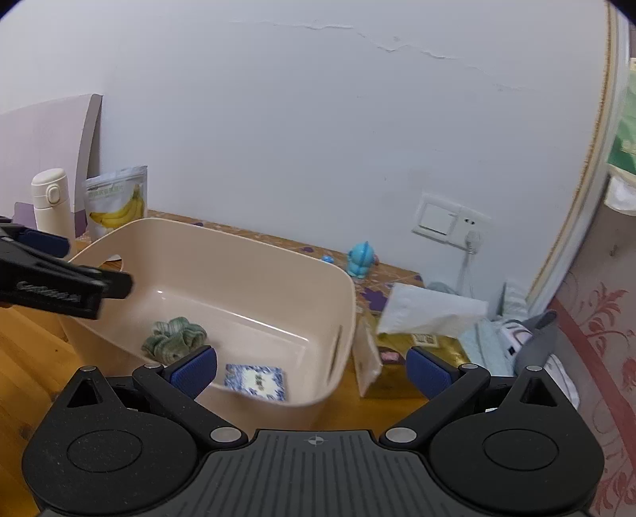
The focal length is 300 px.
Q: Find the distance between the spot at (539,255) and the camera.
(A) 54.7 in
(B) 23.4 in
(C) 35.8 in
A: B
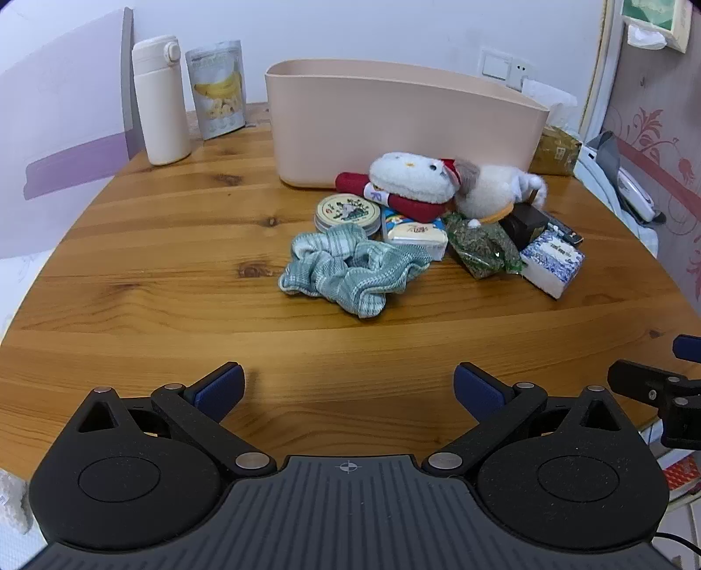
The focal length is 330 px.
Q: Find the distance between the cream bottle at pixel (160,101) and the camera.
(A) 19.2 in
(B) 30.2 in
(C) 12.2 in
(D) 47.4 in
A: C
